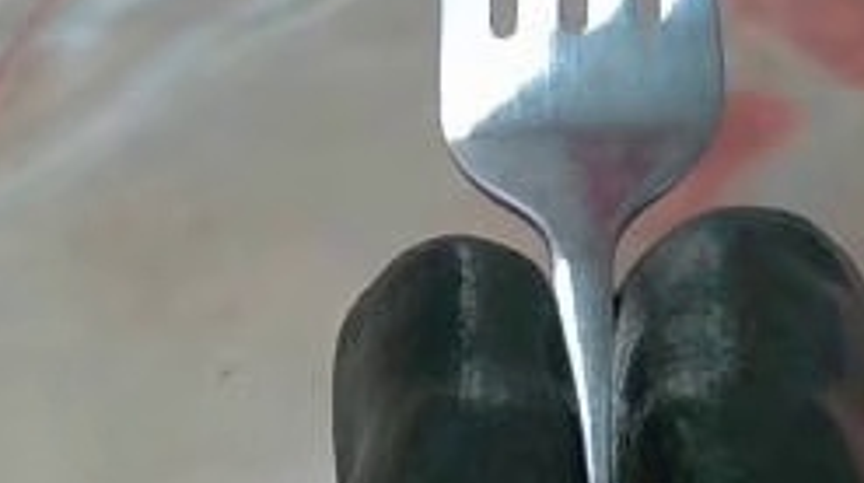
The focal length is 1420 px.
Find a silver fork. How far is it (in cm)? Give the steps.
Position in the image: (571, 127)
Edges: (446, 134), (715, 130)
Span in the image = √((715 - 446)² + (134 - 130)²) = 269 px
Physical span ≈ 2.2 cm
Distance = focal length · physical span / span in the image = 1420 · 2.2 / 269 = 11.6 cm
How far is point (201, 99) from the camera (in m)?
0.269
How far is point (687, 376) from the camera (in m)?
0.082
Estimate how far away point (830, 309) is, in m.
0.091
